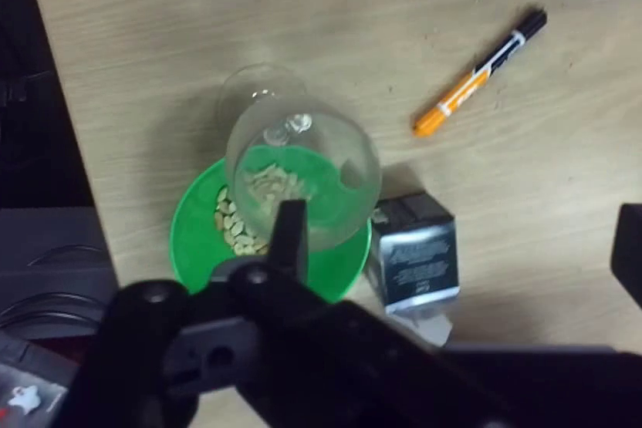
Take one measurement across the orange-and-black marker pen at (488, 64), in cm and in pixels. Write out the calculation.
Real size ~ 16.2 cm
Edge pixels: (417, 136), (543, 10)
Apparent size = sqrt((543 - 417)**2 + (136 - 10)**2) = 178 px
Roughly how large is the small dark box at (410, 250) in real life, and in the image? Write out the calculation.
Real size ~ 9.9 cm
Edge pixels: (406, 196), (415, 307)
Apparent size = sqrt((415 - 406)**2 + (307 - 196)**2) = 111 px
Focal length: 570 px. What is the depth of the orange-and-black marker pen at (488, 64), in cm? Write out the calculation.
Distance = focal length * real size / apparent size = 570 * 16.2 / 178 = 51.9 cm
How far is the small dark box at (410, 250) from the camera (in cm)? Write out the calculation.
Distance = focal length * real size / apparent size = 570 * 9.9 / 111 = 50.8 cm
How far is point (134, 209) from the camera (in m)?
0.480
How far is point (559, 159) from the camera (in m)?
0.574
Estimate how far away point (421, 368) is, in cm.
8.2
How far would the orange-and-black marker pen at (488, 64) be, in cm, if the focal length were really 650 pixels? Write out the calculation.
Distance = focal length * real size / apparent size = 650 * 16.2 / 178 = 59.2 cm
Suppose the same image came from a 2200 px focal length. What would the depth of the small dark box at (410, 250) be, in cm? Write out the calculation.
Distance = focal length * real size / apparent size = 2200 * 9.9 / 111 = 196.2 cm
